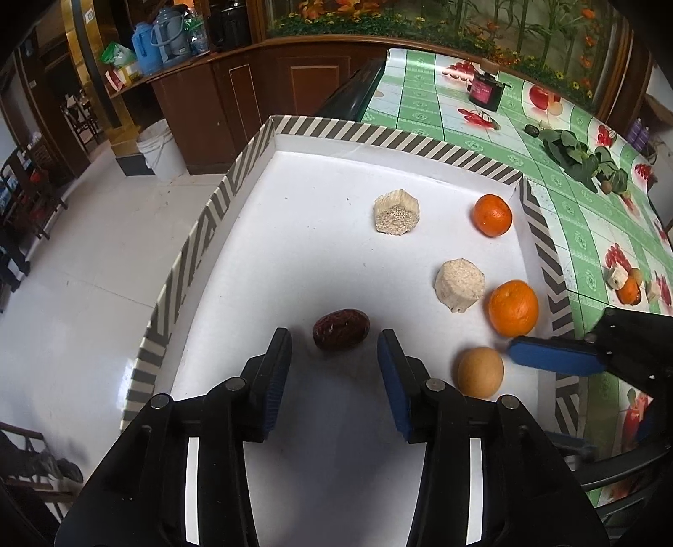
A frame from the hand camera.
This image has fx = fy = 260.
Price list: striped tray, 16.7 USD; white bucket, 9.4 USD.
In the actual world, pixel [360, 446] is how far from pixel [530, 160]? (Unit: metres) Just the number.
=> 0.363
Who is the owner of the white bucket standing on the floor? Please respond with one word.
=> Unknown
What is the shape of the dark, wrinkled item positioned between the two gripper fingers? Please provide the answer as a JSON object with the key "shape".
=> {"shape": "oval"}
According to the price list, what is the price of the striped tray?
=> The striped tray is priced at 16.7 USD.
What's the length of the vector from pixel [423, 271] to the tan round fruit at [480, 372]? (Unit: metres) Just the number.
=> 0.072
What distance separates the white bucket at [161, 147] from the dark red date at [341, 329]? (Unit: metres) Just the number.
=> 1.689
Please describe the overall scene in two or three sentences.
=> A robotic gripper with dark fingers is positioned over a shallow white tray with a striped rim, which holds several small food-like items. Beside the tray is a surface covered with a green-and-white patterned cloth bearing a jar and some green leaves. In the background are a pale tiled floor, wooden cabinetry and a decorative panel with plants and flowers.
